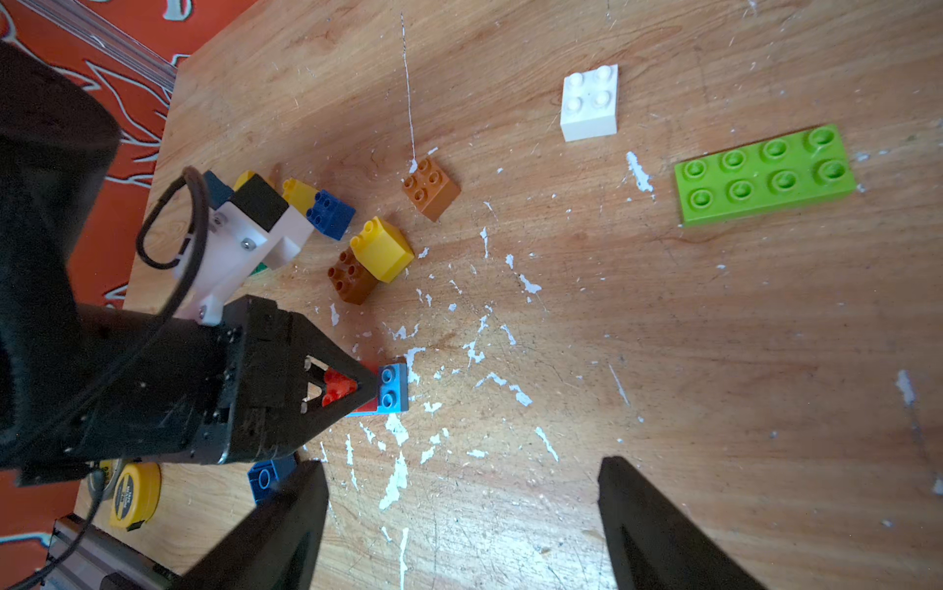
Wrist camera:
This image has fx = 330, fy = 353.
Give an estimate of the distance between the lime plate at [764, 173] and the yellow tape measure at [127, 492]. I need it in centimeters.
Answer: about 60.7 cm
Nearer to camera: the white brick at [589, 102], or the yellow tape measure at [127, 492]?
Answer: the white brick
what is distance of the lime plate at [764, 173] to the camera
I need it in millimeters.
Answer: about 161 mm
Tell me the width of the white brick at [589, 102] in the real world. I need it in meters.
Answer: about 0.032 m
